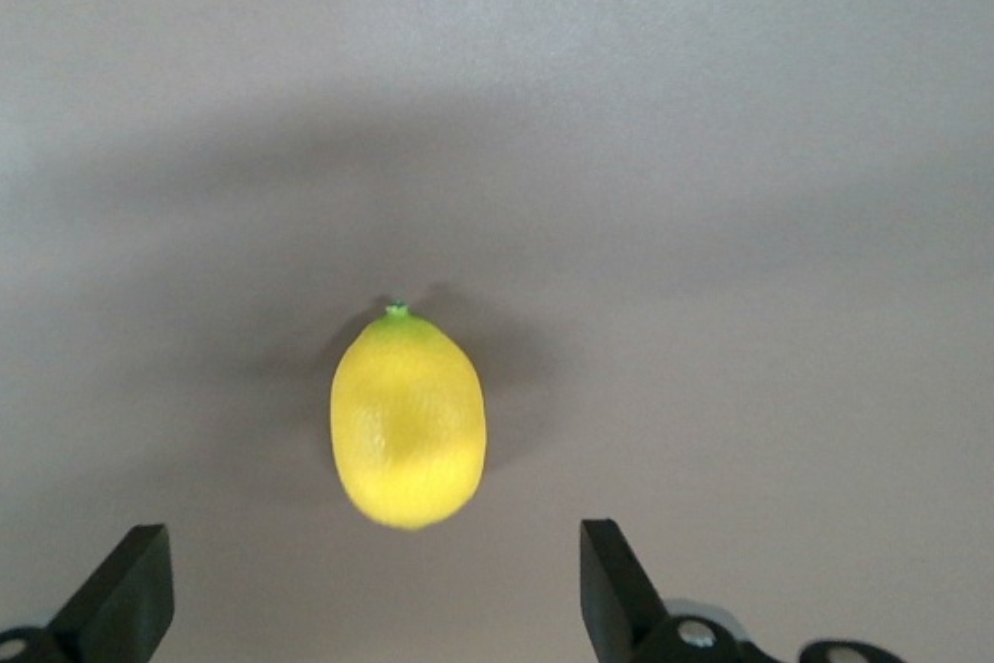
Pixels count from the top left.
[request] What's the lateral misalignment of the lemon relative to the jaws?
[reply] Right 7 millimetres
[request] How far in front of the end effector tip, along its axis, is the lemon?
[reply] 77 millimetres
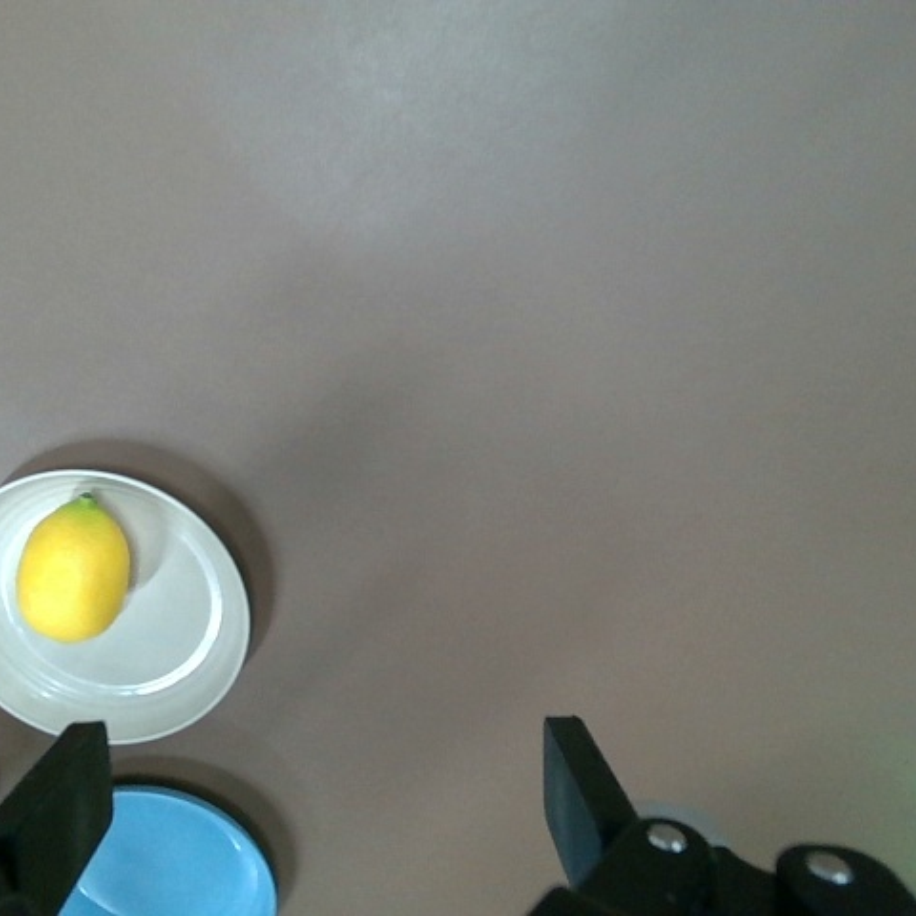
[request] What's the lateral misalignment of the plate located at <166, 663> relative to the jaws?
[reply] Left 126 millimetres
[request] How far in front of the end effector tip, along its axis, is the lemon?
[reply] 255 millimetres
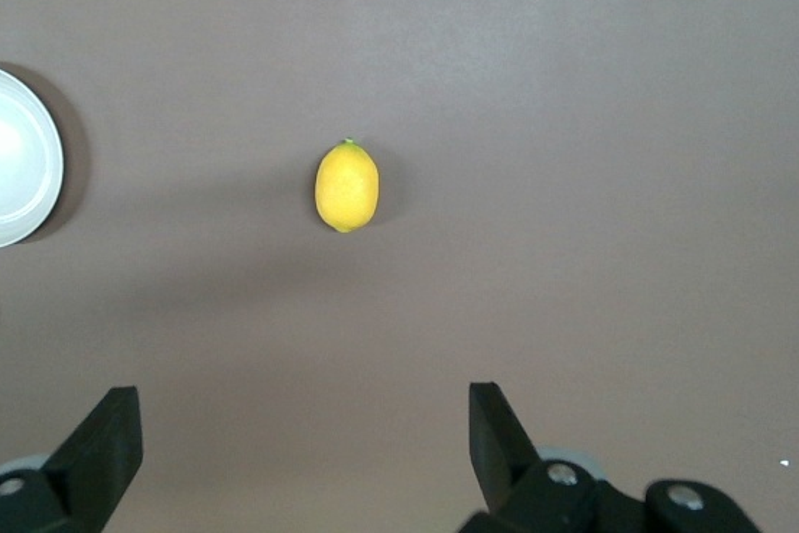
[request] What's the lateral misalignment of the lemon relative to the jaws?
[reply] Right 18 millimetres
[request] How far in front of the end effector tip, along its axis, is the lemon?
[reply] 373 millimetres
